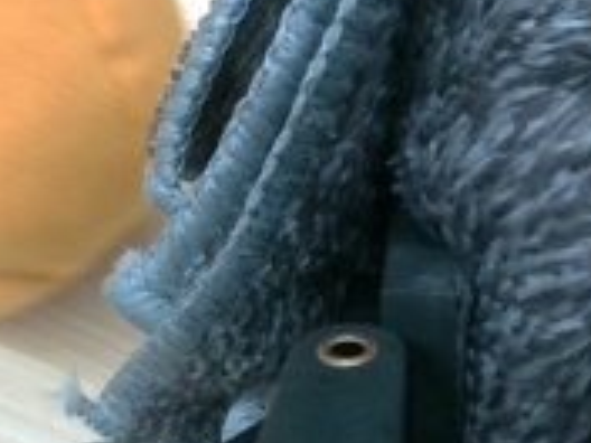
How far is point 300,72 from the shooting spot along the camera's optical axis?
0.255 ft

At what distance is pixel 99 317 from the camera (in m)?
0.22

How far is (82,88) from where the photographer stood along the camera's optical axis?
15.6cm

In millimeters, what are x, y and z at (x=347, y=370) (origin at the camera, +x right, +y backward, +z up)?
(5, -68, -14)

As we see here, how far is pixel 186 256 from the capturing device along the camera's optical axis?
90 millimetres

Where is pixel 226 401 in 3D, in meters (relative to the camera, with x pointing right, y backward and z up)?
(-0.008, -0.096, -0.022)

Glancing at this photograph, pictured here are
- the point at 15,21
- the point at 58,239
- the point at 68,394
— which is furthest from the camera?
the point at 68,394

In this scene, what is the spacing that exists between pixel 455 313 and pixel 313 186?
0.072ft

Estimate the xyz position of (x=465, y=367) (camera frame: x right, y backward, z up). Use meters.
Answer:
(0.018, -0.076, -0.016)

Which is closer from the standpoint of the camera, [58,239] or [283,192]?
[283,192]

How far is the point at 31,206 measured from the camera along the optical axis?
0.534 feet

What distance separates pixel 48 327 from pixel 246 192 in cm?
15.5

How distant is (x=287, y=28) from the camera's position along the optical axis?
7.7cm

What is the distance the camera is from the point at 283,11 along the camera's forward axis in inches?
3.25

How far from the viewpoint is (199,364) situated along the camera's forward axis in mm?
93

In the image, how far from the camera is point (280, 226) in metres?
0.09

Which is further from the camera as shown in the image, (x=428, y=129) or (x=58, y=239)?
(x=58, y=239)

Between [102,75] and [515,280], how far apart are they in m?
0.11

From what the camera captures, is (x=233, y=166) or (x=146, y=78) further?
(x=146, y=78)

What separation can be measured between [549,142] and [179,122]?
0.04 m

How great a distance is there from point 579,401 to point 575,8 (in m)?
0.04

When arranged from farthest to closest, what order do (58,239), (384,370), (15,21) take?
(58,239)
(15,21)
(384,370)
